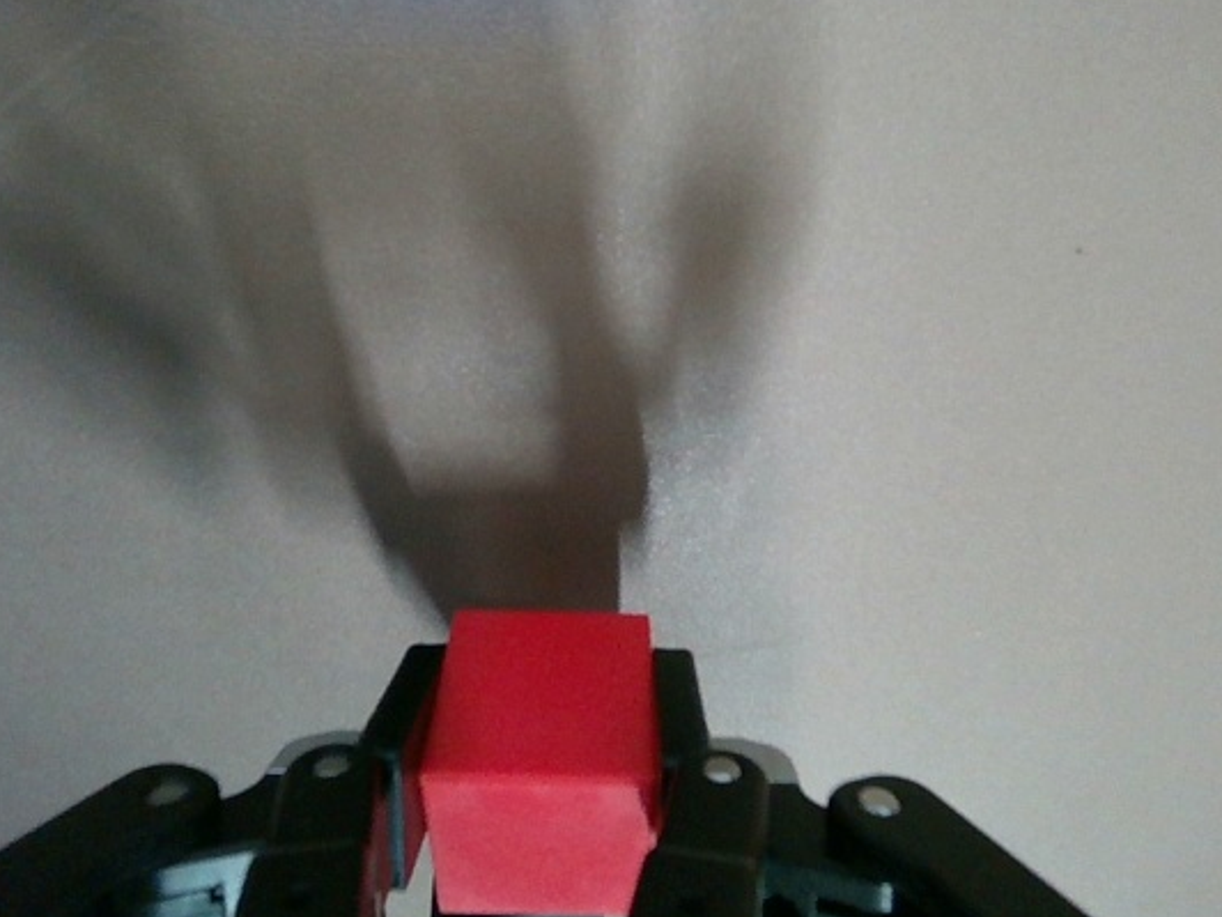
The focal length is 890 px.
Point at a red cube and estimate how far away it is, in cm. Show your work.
Position in the image: (538, 780)
Endpoints: (423, 763), (658, 763)
Size in the image = 658 - 423 = 235 px
Physical size ≈ 3.4 cm
Distance from the camera = focal length · physical size / size in the image = 890 · 3.4 / 235 = 12.9 cm
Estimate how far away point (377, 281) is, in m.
0.14
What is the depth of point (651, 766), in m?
0.13
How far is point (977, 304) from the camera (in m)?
0.15
